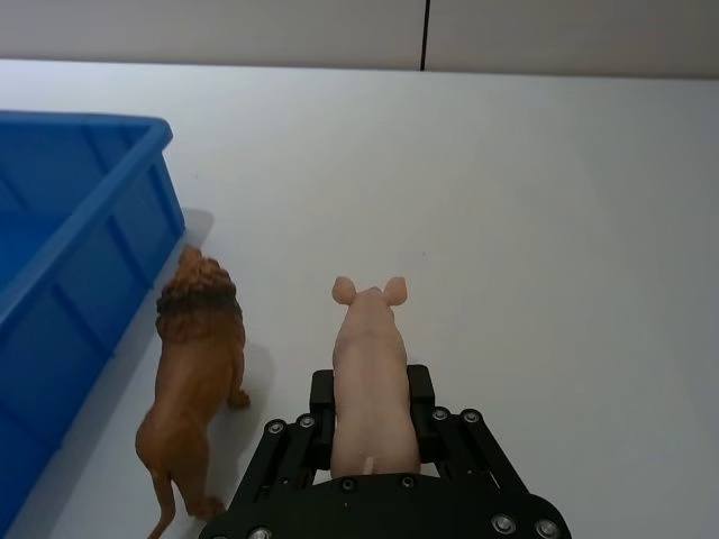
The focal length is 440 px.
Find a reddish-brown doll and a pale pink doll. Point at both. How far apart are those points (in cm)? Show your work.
Reddish-brown doll: pixel (199, 372), depth: about 16.1 cm
Pale pink doll: pixel (370, 364), depth: about 15.6 cm
Gap in the image plane: about 6.2 cm
Depth gap = 16.1 - 15.6 = 0.5 cm
Total distance = sqrt(gap in the image plane^2 + depth gap^2) = sqrt(6.2^2 + 0.5^2) = 6.2 cm
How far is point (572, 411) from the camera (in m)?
0.204
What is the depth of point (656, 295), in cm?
25.0
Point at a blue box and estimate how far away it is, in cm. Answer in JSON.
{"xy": [79, 248], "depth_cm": 18.9}
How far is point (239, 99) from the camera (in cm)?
43.1
